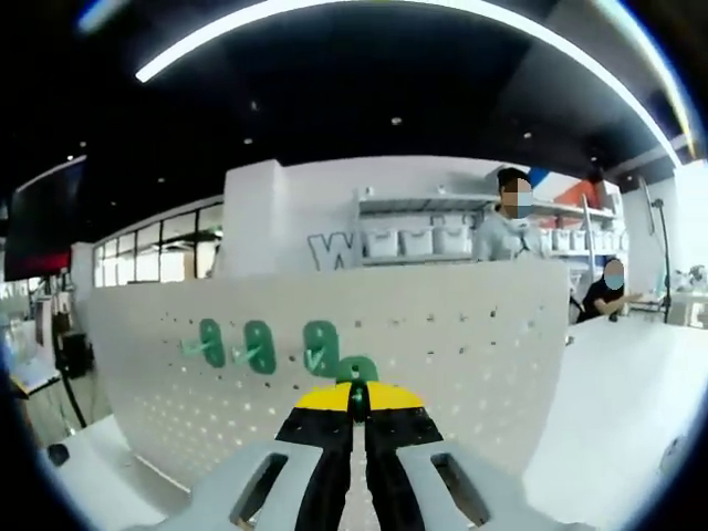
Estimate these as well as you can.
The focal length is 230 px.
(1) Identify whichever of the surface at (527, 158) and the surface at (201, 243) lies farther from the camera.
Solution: the surface at (201, 243)
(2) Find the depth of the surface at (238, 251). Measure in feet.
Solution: 8.1 ft
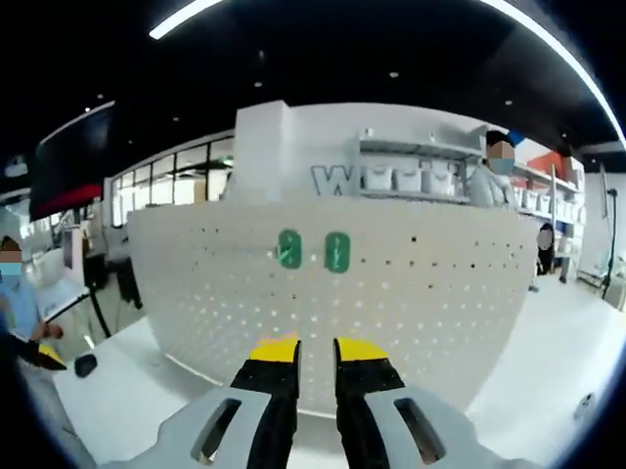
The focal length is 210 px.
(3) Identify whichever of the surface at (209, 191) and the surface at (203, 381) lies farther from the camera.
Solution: the surface at (209, 191)
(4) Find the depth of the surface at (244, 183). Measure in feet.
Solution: 8.5 ft
